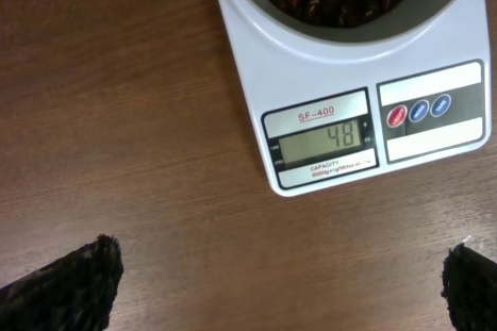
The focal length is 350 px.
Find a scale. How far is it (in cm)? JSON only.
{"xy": [367, 95], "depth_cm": 21.4}
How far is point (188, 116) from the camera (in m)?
0.233
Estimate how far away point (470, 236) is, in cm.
26.6
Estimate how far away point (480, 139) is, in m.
0.231
